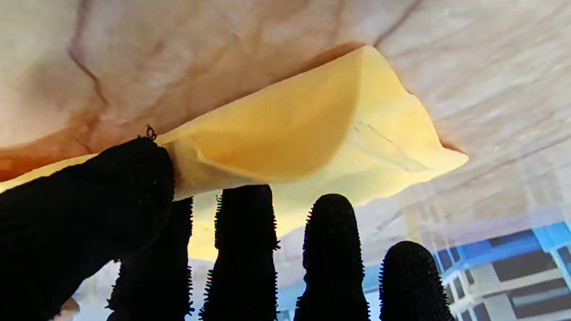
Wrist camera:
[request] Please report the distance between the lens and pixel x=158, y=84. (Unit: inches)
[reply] 3.8 in
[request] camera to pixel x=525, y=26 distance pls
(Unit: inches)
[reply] 4.2 in
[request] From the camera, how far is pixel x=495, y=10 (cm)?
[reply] 9.8 cm
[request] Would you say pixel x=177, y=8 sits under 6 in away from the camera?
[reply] yes
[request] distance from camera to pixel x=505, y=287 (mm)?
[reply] 362 mm
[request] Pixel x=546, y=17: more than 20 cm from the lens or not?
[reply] no
